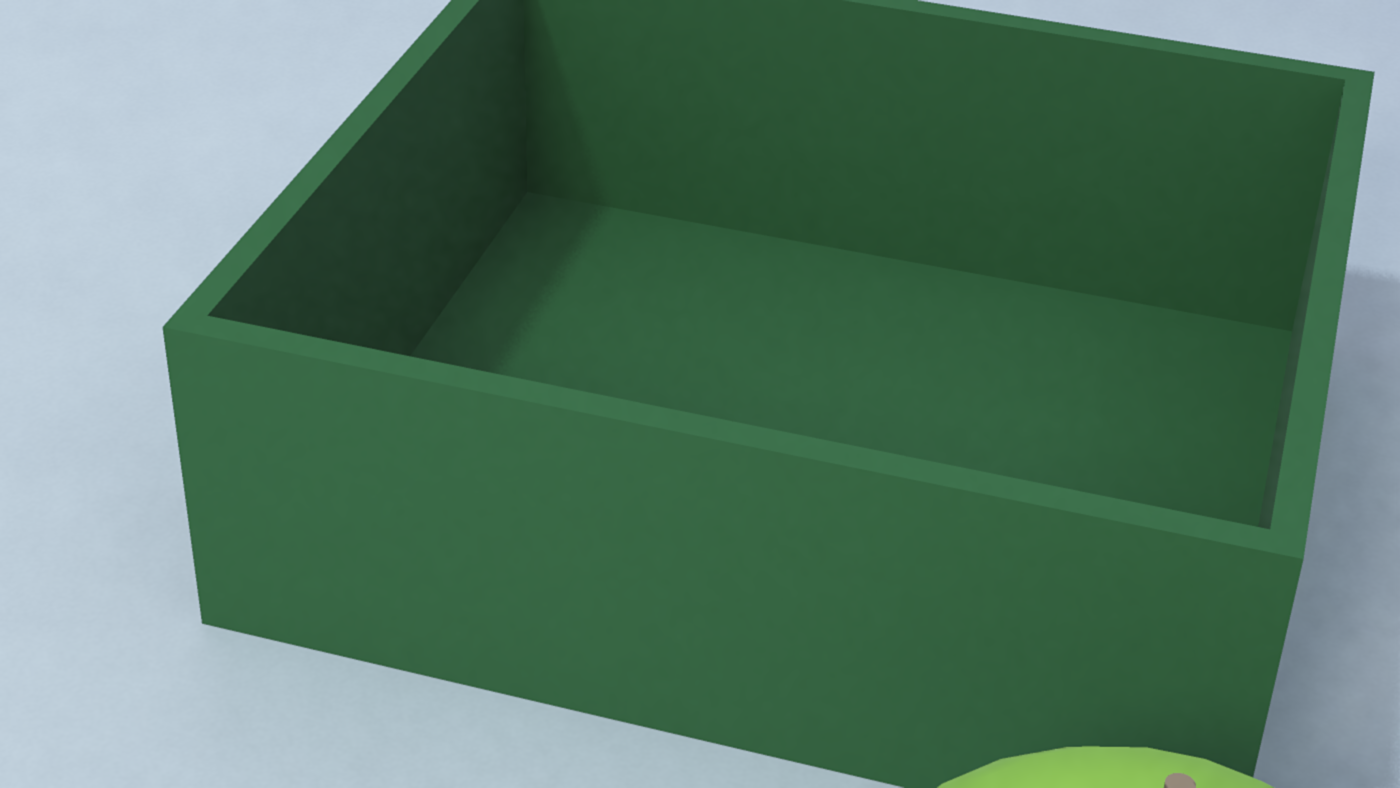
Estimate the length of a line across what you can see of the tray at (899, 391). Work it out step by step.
Actual span ≈ 13.2 cm
Edge pixels: (201, 283), (1317, 457)
Span in the image = √((1317 - 201)² + (457 - 283)²) = 1129 px
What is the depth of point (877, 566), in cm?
26.2
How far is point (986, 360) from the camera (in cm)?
34.9
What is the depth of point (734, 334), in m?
0.353
